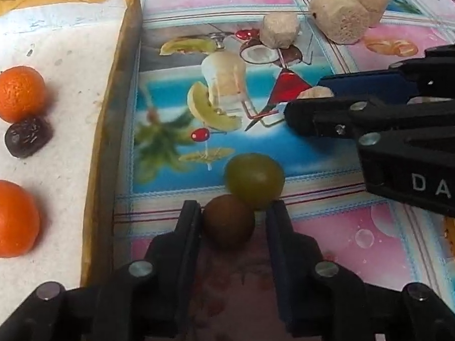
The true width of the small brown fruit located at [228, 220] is 22 mm.
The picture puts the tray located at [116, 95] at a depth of 135 mm.
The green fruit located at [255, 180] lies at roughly 122 mm from the camera.
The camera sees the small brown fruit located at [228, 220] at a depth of 110 mm.
